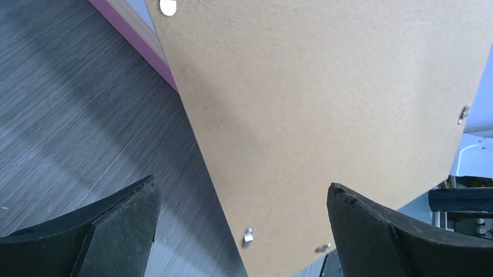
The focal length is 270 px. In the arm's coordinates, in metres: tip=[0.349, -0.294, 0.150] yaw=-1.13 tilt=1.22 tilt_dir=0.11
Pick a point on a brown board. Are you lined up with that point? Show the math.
Brown board: pixel (327, 85)
Going straight down, the gripper lands at: (146, 197)
Gap right in the picture ≈ 0.064 m
Gap up in the picture ≈ 0.076 m
Picture right, in the arm's axes = (cos(yaw), sin(yaw)) = (cos(-1.13), sin(-1.13)) = (0.427, -0.904)
Picture up, in the arm's axes = (-sin(yaw), cos(yaw)) = (0.904, 0.427)
Move = gap right × picture right + gap up × picture up = 0.064 × (0.427, -0.904) + 0.076 × (0.904, 0.427) = (0.096, -0.025) m
New position = tip + move = (0.349, -0.294) + (0.096, -0.025) = (0.445, -0.319) m
Length of the move = √(0.096² + (-0.025)²) = 0.099 m
Lined up (within 0.02 m)? 0.099 ≥ 0.02, so no
